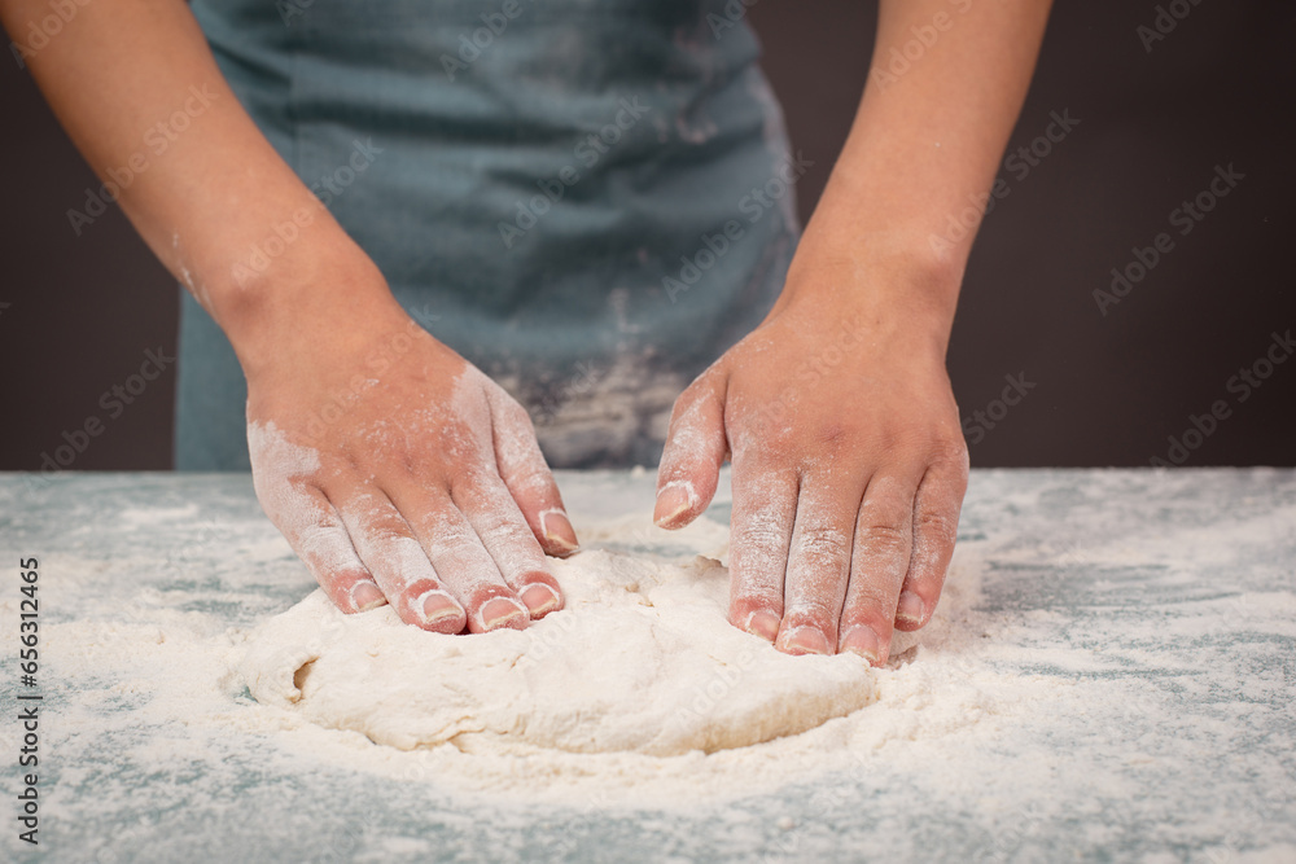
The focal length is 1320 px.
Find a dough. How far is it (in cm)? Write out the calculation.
Pixel: (557, 670)
Opposite edges: (246, 670), (868, 670)
Apparent size = 868 - 246 = 622 px
Real size ≈ 27.0 cm
Depth = focal length × real size / apparent size = 1320 × 27.0 / 622 = 57.3 cm
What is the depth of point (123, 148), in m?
0.75
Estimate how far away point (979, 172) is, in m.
0.76
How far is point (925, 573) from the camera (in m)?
0.64
